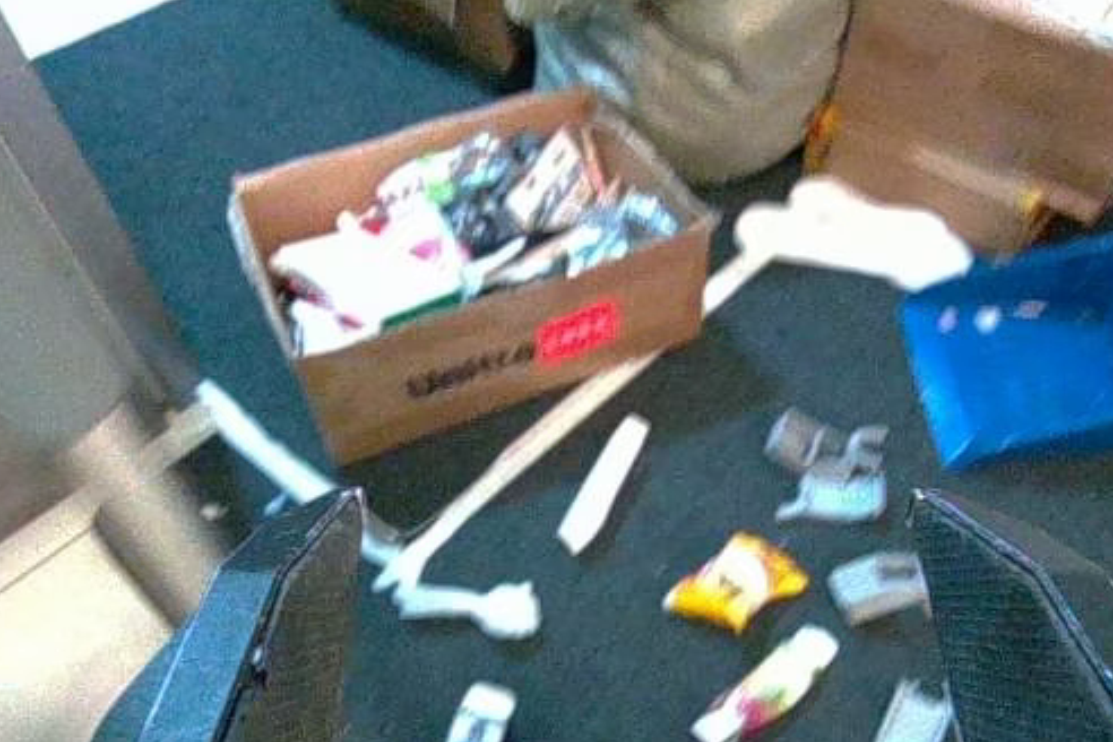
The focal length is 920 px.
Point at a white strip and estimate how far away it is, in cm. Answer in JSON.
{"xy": [605, 482], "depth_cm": 96.6}
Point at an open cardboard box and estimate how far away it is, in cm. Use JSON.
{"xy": [482, 333], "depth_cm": 96.6}
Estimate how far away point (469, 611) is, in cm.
89.6
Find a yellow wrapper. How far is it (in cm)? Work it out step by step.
Pixel: (736, 582)
Edges: (700, 621), (781, 552)
Apparent size = √((781 − 700)² + (621 − 552)²) = 106 px
Real size ≈ 10.4 cm
Distance from the camera = focal length × real size / apparent size = 920 × 10.4 / 106 = 90.3 cm
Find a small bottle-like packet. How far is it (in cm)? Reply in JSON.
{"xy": [763, 691], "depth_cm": 82.5}
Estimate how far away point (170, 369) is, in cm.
105.3
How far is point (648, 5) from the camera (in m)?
1.111
